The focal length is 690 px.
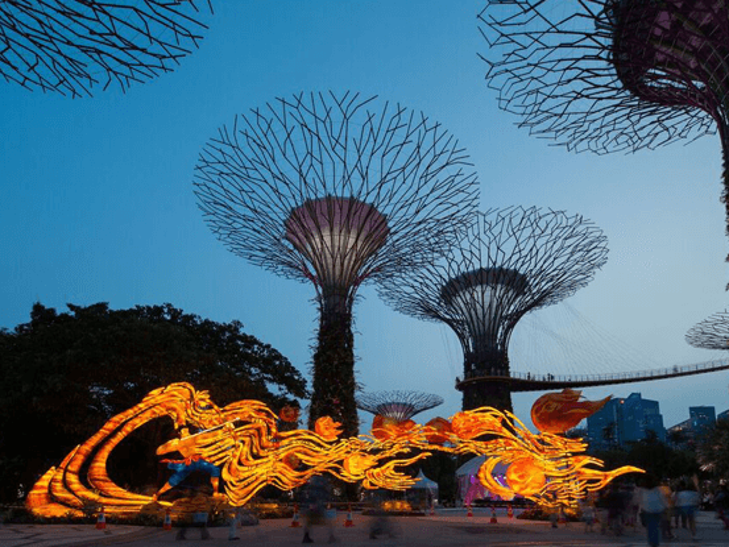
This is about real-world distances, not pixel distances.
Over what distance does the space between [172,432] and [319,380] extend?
8.74 meters

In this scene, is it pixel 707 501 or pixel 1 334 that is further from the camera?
pixel 1 334

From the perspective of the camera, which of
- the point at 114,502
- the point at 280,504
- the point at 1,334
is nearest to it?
the point at 114,502

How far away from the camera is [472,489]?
33.3 m

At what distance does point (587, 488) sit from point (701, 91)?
10.7 metres

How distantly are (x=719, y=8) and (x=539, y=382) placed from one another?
5639 centimetres

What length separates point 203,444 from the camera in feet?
49.6

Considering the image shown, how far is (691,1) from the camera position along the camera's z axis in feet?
52.5

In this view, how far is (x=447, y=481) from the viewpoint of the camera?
5768cm

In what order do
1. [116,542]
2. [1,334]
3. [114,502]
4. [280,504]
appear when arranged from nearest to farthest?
[116,542]
[114,502]
[280,504]
[1,334]

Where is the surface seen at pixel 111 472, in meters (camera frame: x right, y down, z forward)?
(-10.46, 8.23, 28.48)

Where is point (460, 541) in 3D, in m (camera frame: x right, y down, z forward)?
(1.75, 4.86, 12.65)

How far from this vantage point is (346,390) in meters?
20.1

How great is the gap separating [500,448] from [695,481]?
6606 millimetres

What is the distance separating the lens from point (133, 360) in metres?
22.5

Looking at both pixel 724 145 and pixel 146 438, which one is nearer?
pixel 724 145

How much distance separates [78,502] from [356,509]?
813 centimetres

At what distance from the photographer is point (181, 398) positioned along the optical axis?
15.4 m

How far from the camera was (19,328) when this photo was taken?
100ft

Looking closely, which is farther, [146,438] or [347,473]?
[146,438]

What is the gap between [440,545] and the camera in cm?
1165

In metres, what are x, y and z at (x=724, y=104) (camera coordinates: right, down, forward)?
(9.31, -4.37, 18.16)

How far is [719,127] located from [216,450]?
1495 centimetres
